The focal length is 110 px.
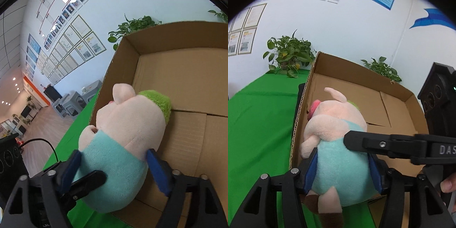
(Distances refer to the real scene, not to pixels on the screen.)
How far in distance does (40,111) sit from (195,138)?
6668 mm

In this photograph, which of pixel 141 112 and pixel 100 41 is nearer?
pixel 141 112

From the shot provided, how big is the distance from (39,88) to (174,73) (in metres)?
5.58

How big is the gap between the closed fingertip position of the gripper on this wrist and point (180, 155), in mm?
97

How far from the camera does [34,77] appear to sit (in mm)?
3417

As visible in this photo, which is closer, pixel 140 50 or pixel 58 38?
pixel 140 50

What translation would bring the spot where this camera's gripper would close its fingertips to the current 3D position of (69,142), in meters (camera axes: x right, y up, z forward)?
(-0.174, -0.067, 0.263)

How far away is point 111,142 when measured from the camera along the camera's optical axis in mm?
101

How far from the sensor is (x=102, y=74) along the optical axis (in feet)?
5.38

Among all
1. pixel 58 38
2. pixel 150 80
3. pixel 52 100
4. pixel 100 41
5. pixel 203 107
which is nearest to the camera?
pixel 203 107

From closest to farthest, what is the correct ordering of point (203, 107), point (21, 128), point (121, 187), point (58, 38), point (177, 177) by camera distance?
point (177, 177)
point (121, 187)
point (203, 107)
point (58, 38)
point (21, 128)

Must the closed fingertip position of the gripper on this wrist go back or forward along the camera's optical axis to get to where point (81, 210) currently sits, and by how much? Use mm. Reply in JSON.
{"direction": "forward", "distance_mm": 39}

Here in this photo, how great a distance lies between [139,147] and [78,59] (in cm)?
189.8

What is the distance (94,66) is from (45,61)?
163.5cm

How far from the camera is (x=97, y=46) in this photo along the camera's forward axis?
123.1 cm

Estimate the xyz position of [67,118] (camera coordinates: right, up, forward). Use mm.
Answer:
(-1142, -90, 2509)

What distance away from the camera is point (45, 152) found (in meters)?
2.09

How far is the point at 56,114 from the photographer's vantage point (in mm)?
3284

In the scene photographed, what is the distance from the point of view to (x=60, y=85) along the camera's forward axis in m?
2.73

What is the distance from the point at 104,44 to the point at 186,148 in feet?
4.62

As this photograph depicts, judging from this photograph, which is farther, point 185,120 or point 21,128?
point 21,128

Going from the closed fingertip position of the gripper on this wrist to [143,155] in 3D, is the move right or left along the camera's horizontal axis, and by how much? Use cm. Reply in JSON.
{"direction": "right", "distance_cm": 3.1}

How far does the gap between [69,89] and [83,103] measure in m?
0.91

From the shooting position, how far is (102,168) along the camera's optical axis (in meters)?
0.10

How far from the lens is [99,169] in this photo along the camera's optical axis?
0.09 m

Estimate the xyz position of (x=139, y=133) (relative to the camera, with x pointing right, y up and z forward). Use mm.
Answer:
(25, -20, 104)

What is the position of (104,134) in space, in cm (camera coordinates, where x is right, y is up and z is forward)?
(-0.9, -2.1, 10.6)
